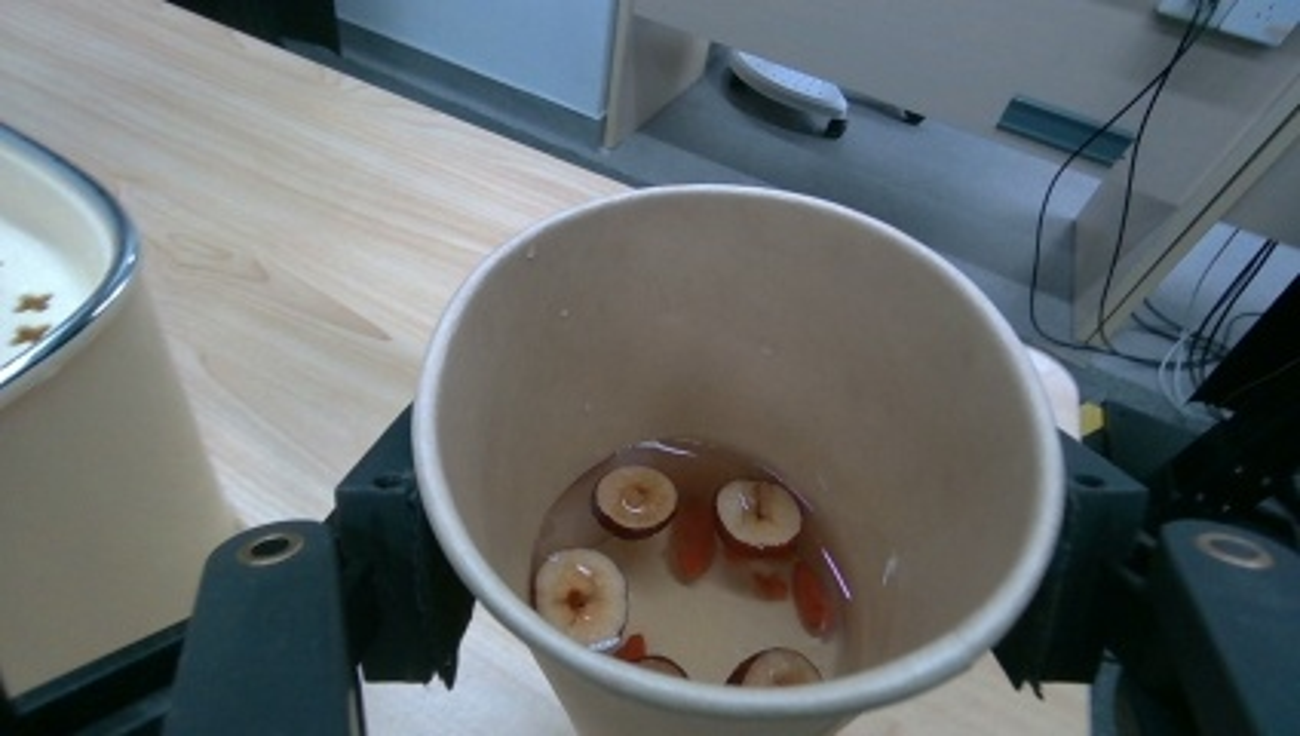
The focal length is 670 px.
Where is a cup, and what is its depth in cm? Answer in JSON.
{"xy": [728, 314], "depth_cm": 11.5}
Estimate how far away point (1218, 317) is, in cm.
144.3
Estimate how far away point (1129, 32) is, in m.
1.07
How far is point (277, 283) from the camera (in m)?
0.32
